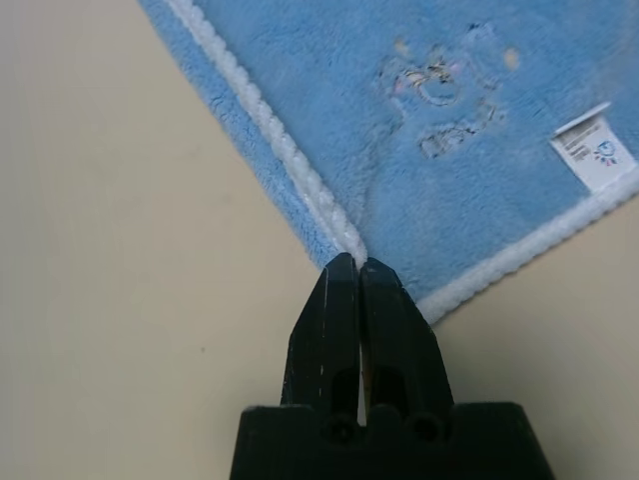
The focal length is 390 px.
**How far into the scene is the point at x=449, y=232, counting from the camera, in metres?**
0.135 metres

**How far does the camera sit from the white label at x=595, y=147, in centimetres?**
14.4 centimetres

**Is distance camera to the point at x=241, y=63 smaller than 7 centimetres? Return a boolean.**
false

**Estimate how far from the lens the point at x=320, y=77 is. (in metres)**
0.145 metres

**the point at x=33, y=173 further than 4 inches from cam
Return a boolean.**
true

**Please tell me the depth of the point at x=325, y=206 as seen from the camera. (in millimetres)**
134 millimetres

